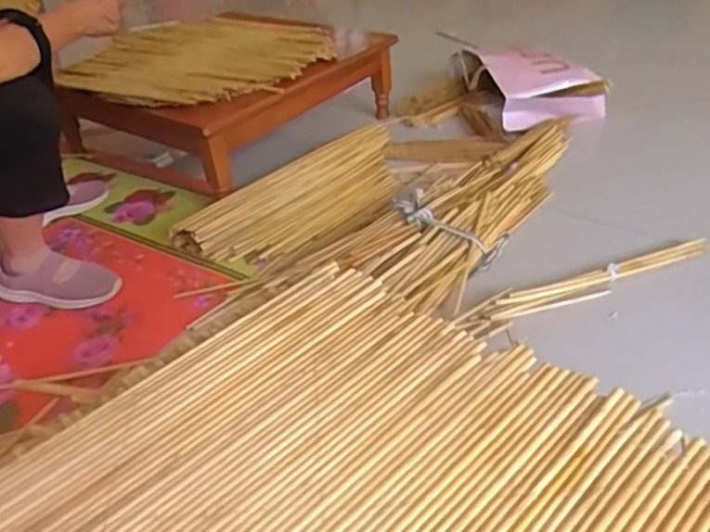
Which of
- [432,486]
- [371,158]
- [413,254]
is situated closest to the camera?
[432,486]

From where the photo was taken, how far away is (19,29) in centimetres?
98.9

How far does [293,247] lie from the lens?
1.372m

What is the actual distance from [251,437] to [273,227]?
90.9cm

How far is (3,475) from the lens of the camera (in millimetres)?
549

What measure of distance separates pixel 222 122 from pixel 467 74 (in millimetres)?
790

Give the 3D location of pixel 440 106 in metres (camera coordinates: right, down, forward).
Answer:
(0.249, -0.467, 1.856)

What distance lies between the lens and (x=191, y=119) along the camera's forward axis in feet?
4.593

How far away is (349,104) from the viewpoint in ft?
5.952

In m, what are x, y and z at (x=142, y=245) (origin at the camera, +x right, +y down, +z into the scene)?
(-0.481, -0.047, 1.443)

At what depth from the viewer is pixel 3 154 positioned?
1.034 m

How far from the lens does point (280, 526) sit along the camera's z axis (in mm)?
476

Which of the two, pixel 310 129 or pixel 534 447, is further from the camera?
pixel 310 129

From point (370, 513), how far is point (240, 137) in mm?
1115

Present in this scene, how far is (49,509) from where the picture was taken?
0.510 meters

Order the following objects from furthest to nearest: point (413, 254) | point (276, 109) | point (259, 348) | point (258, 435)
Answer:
1. point (276, 109)
2. point (413, 254)
3. point (259, 348)
4. point (258, 435)

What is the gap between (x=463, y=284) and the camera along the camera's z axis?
1.188 m

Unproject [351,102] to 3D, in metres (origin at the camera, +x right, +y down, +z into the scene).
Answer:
(-0.011, -0.466, 1.810)

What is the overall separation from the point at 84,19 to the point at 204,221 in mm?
449

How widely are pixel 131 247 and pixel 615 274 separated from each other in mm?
1019

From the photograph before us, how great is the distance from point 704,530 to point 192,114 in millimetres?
1260

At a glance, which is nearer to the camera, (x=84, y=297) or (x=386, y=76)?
(x=84, y=297)

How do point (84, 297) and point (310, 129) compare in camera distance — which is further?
point (310, 129)
